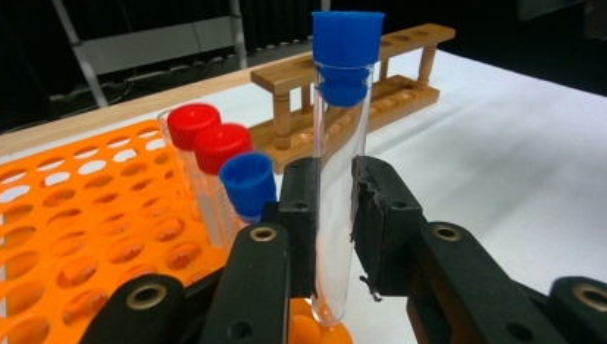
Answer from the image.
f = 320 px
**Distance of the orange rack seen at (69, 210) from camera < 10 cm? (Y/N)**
N

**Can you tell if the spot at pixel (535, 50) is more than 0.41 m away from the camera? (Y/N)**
Y

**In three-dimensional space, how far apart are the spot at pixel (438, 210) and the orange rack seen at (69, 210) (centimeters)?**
25.3 cm

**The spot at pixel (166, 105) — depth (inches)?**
17.4 in

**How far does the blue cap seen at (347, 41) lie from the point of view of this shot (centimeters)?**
5.9 cm

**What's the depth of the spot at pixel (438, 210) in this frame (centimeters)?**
25.0 cm

